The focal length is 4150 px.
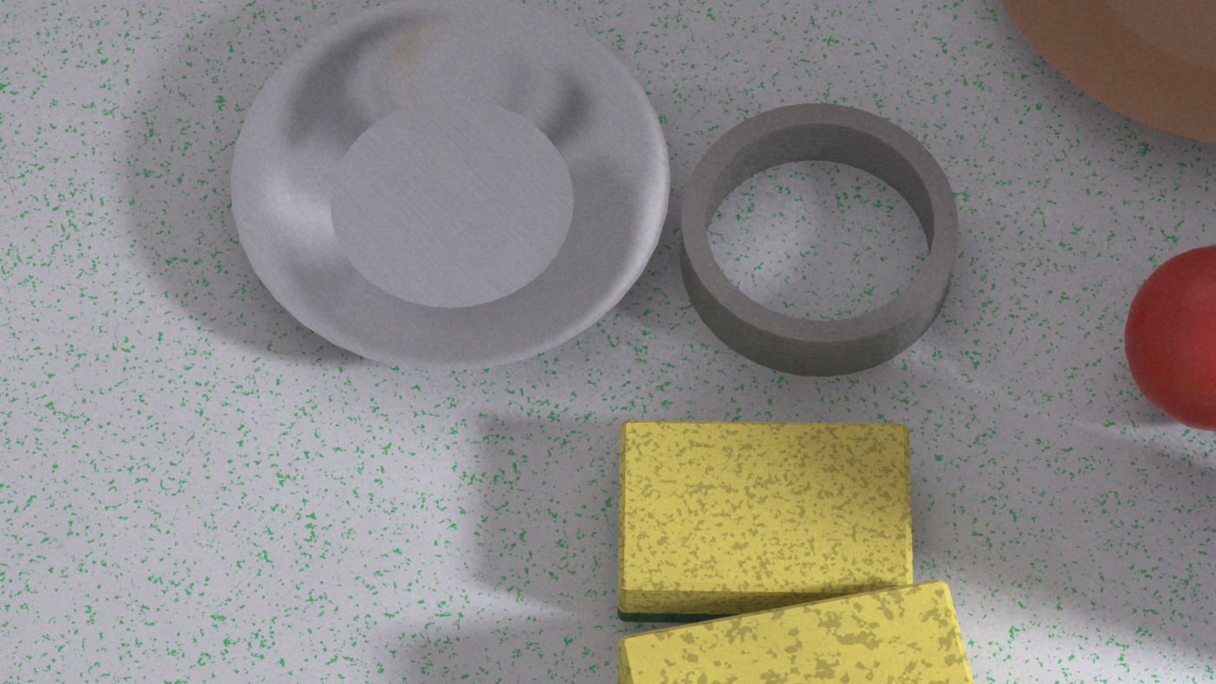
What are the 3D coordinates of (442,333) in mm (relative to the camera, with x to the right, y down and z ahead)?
(-54, -3, 1368)

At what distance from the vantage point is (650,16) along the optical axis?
1.443 metres

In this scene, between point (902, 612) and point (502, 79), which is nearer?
point (902, 612)

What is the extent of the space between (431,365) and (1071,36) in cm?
25.3

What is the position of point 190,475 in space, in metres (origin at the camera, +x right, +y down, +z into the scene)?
(-0.136, 0.044, 1.356)

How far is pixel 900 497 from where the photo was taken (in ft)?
4.339

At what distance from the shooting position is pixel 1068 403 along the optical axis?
4.495ft

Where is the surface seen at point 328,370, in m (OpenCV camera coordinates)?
(-0.092, 0.009, 1.375)

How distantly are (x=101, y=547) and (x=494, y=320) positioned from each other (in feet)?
0.490

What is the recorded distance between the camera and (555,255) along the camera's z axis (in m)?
1.392

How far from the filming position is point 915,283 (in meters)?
1.364

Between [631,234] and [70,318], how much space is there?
0.619 ft

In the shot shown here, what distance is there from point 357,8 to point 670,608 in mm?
259

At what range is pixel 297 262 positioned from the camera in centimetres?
137.9

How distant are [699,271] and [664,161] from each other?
47 millimetres

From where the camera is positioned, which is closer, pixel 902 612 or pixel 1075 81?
pixel 902 612

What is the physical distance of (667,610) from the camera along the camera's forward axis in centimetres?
132.2

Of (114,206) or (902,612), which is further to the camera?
(114,206)

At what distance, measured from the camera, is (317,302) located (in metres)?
1.369

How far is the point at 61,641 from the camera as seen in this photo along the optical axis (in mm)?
1327

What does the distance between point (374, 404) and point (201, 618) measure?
3.72 inches
